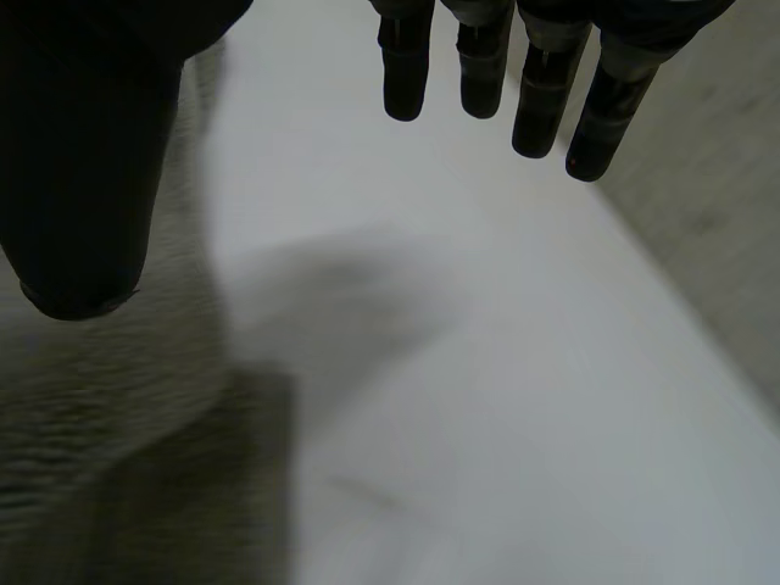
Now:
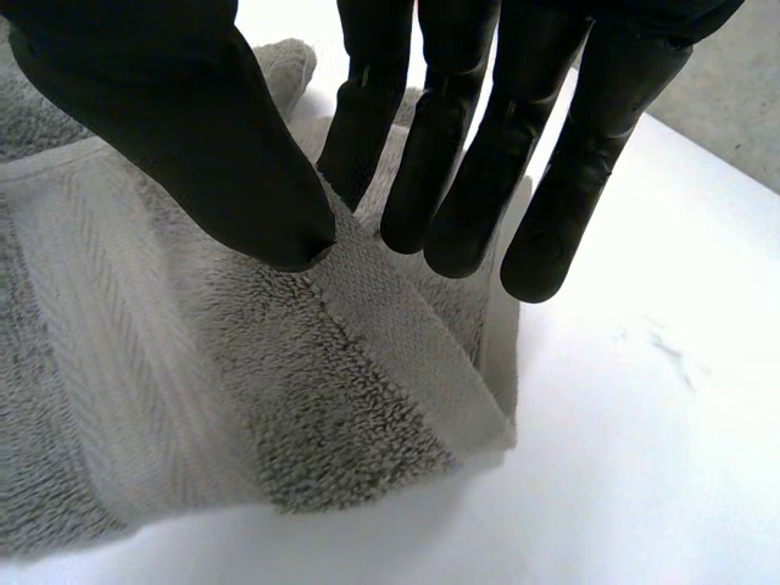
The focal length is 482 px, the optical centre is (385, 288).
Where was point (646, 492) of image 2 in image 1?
out of view
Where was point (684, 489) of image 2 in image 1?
out of view
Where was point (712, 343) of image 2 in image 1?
out of view
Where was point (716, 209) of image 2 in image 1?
[741, 462]
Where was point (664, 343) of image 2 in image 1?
out of view
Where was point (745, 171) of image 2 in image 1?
[768, 407]
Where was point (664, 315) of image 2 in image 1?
out of view
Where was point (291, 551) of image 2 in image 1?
out of view
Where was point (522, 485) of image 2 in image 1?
out of view
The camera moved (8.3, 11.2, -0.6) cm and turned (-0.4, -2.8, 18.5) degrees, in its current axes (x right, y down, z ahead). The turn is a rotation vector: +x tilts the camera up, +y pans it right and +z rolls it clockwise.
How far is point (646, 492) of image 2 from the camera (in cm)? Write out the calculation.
Match in image 1: out of view, so can't triangulate
Depth ≈ 19.6 cm
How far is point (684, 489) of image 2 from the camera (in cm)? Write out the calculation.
Match in image 1: out of view, so can't triangulate
Depth ≈ 20.3 cm
